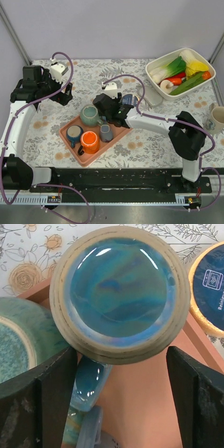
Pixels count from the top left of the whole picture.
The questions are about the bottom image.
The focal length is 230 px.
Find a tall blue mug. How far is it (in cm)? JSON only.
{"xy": [120, 295], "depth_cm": 13.4}
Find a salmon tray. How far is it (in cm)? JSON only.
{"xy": [151, 406], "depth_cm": 23.5}
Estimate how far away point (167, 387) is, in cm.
23.7
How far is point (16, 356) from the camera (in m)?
0.16
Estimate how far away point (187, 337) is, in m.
0.24
